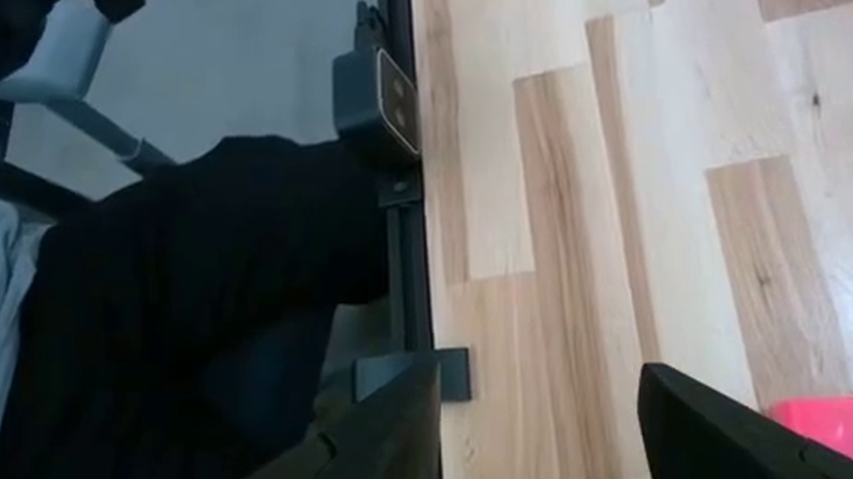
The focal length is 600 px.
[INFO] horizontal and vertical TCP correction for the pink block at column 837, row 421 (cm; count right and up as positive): (11.6, -6.5)
